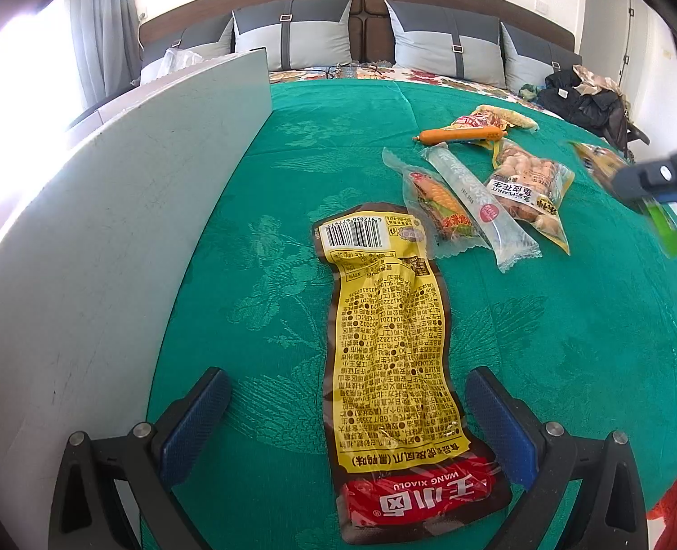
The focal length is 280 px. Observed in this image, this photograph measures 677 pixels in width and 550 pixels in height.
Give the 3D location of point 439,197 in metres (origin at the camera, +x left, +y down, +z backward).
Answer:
(-0.061, -0.048, -0.157)

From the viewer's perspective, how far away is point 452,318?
12.7 centimetres

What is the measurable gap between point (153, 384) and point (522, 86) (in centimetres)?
157.8

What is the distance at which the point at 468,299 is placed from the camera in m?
0.133

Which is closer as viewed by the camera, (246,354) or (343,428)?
(343,428)

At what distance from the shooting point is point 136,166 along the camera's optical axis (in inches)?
3.81

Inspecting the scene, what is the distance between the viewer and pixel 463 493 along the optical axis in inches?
2.74

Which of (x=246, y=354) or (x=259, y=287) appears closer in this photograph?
(x=246, y=354)

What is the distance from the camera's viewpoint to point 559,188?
0.185 m

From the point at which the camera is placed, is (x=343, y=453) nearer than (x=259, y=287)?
Yes

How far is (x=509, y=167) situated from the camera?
0.185 meters

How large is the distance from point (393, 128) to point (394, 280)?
0.745 feet

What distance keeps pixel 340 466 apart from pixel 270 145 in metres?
0.276

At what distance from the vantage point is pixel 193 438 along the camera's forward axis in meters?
0.072

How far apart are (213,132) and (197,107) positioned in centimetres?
3.1

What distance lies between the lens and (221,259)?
15.8 centimetres

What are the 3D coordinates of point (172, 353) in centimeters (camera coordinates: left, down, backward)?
(8.5, 3.9, -11.8)

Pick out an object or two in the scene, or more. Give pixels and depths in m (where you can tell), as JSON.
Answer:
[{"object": "green cloth", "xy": [567, 341], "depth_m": 0.112}, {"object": "white upright board", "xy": [118, 233], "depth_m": 0.090}, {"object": "orange sausage", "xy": [460, 135], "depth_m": 0.234}, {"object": "peanut pack", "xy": [527, 188], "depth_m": 0.166}, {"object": "clear tube pack", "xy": [478, 201]}, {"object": "corn pack", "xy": [437, 206], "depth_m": 0.155}]
